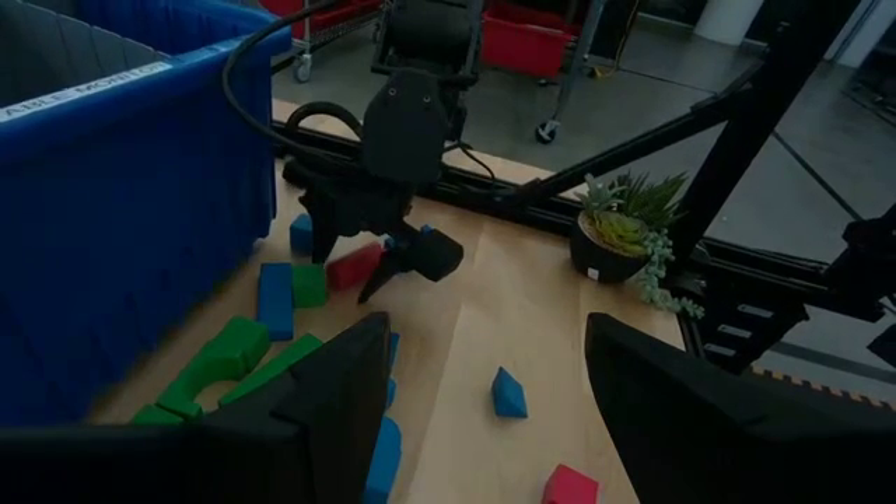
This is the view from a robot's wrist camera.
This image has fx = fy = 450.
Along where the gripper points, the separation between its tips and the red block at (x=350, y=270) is 328 millimeters.
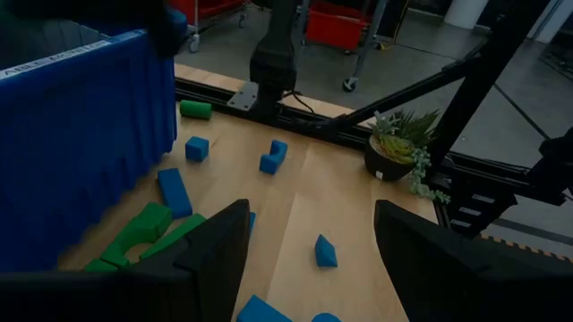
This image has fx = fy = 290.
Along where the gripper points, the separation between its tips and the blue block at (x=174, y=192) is 275 millimeters.
